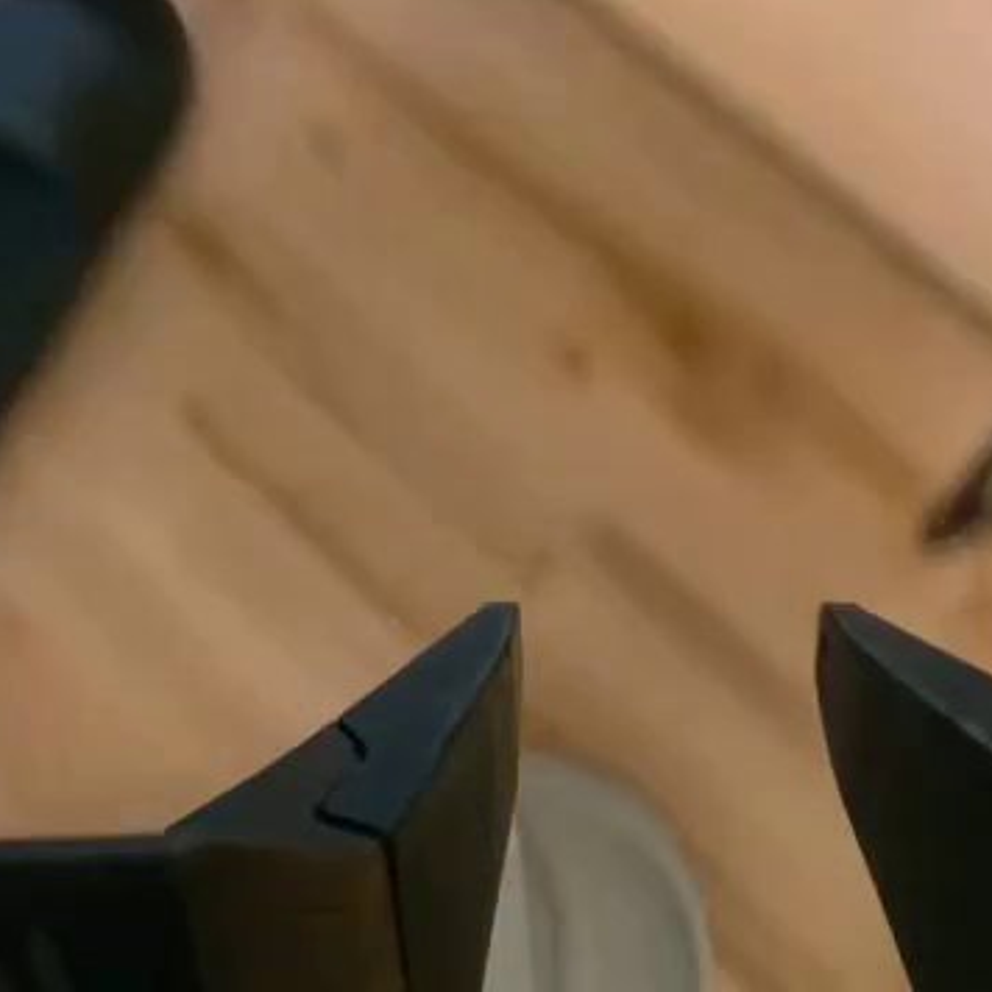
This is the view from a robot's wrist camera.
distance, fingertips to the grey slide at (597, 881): 25.3 cm
